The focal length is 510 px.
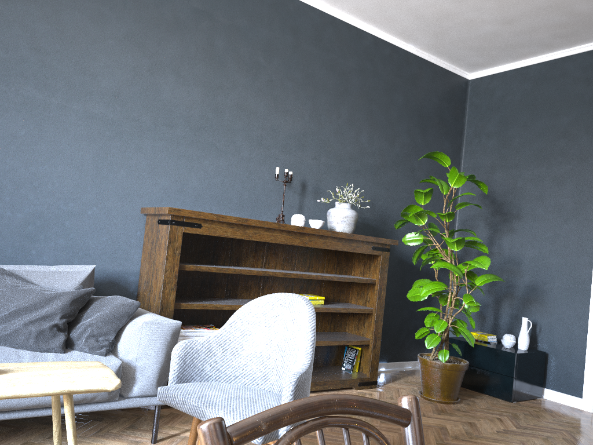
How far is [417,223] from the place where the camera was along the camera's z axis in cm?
409

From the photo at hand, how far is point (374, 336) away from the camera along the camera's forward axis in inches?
157

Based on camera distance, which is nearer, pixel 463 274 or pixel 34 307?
pixel 34 307

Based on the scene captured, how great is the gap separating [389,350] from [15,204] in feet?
10.8

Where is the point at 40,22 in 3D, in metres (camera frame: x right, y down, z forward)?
(-1.47, -1.19, 2.94)

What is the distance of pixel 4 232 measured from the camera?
2.87 m

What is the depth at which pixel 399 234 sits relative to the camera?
15.6 feet

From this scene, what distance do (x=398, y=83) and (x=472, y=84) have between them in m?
1.06

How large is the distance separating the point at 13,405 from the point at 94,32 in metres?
2.18

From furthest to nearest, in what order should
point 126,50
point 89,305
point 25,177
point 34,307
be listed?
point 126,50
point 25,177
point 89,305
point 34,307

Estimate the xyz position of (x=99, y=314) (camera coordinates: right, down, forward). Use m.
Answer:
(-0.94, 0.40, 2.47)

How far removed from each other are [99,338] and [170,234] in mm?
760

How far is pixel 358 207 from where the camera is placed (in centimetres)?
401

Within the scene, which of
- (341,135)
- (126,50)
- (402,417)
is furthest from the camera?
(341,135)

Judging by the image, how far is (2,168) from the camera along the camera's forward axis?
2.85m

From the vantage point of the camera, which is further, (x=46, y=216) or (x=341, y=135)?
(x=341, y=135)

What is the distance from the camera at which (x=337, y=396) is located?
63cm

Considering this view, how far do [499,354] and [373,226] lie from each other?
147 centimetres

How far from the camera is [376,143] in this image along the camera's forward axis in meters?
4.53

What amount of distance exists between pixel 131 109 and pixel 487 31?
299cm

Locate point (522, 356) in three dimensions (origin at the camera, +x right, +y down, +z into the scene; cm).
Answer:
(179, 99, 407)

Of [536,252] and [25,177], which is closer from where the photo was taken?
[25,177]

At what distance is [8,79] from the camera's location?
9.36ft
